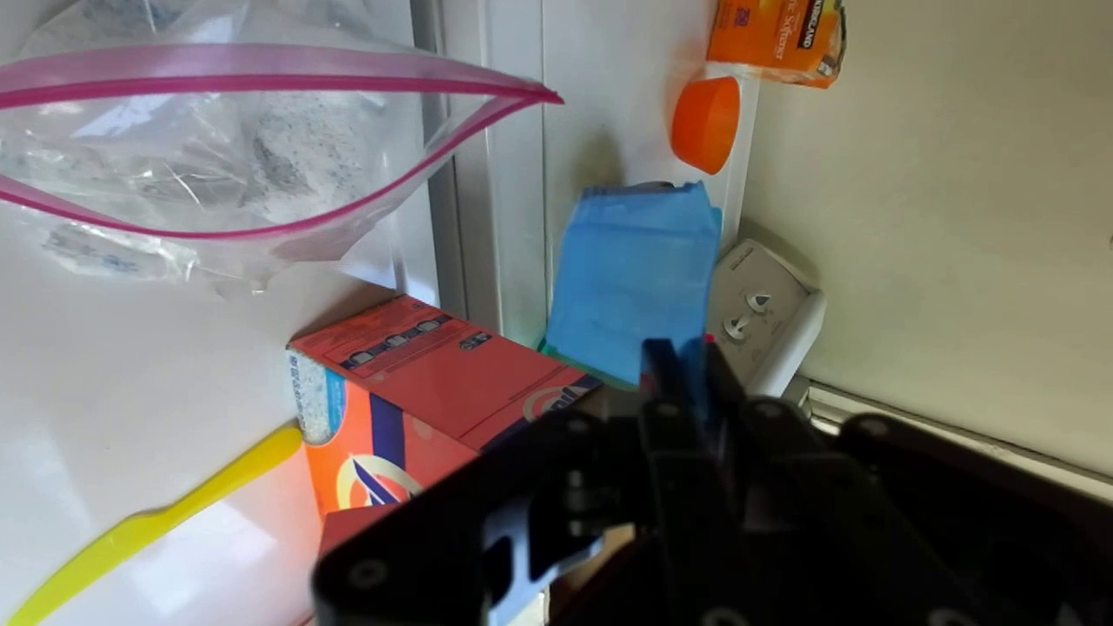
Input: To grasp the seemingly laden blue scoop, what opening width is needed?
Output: The seemingly laden blue scoop has a width of 4.3 cm.
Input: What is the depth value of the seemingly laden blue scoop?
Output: The z-distance from the camera to the seemingly laden blue scoop is 17.8 cm.
